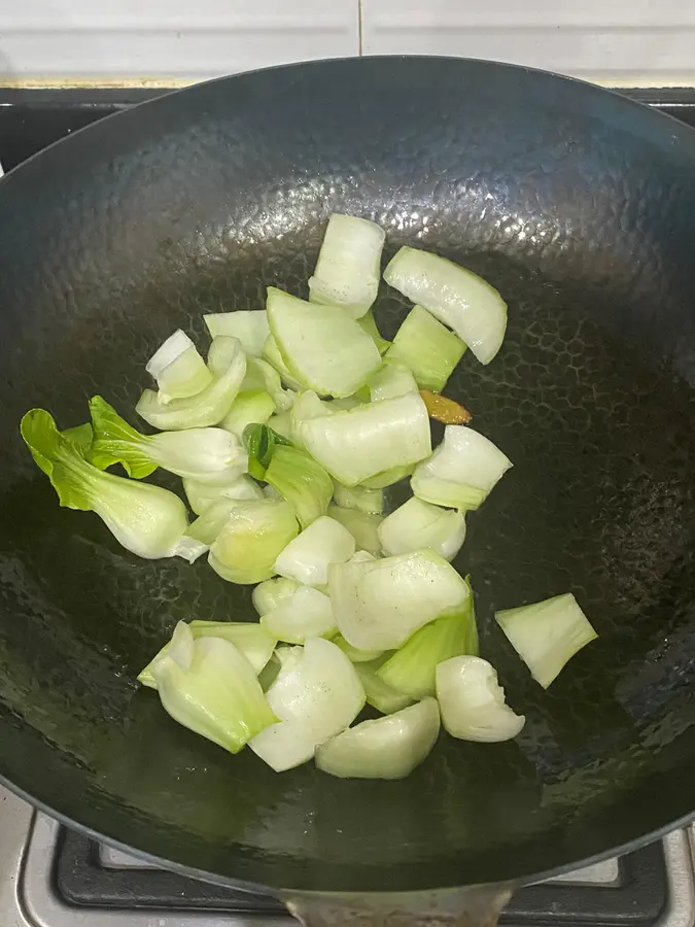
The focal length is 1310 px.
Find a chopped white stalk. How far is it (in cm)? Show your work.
Position in the image: (392, 597)
Endpoints: (334, 612), (463, 580)
Apparent size = √((463 - 334)² + (612 - 580)²) = 133 px
Real size ≈ 5.4 cm
Depth = focal length × real size / apparent size = 1310 × 5.4 / 133 = 53.2 cm
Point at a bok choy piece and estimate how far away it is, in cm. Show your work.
Position in the image: (107, 493)
Endpoints: (21, 427), (185, 553)
Apparent size = √((185 - 21)² + (553 - 427)²) = 207 px
Real size ≈ 8.9 cm
Depth = focal length × real size / apparent size = 1310 × 8.9 / 207 = 56.3 cm
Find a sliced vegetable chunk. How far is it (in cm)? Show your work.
Position in the image: (383, 745)
Endpoints: (319, 768), (439, 723)
Apparent size = √((439 - 319)² + (768 - 723)²) = 128 px
Real size ≈ 5.0 cm
Depth = focal length × real size / apparent size = 1310 × 5.0 / 128 = 51.2 cm
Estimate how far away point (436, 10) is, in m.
0.64
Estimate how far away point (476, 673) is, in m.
0.52
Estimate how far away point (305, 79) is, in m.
0.64
